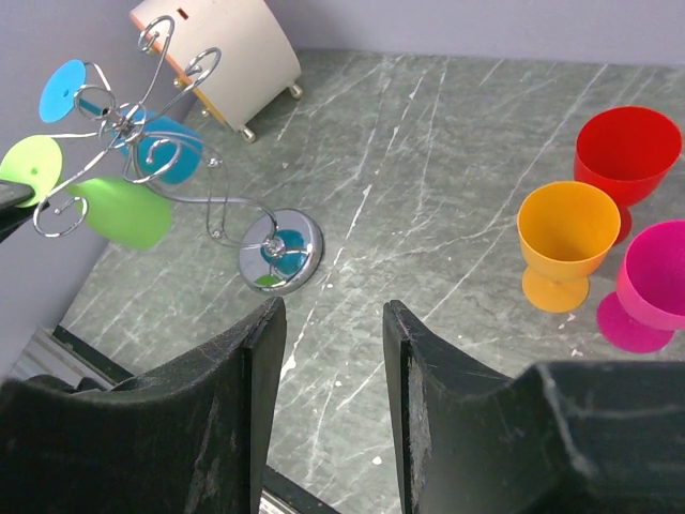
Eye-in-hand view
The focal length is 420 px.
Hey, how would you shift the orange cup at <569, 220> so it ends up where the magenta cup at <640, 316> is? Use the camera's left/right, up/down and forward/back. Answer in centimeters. Right: 2.4 centimeters; down: 8.7 centimeters; back: 7.0 centimeters
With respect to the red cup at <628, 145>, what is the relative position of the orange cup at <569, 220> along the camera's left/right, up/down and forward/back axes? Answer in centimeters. Left: 6.0 centimeters; down: 7.6 centimeters; forward: 0.1 centimeters
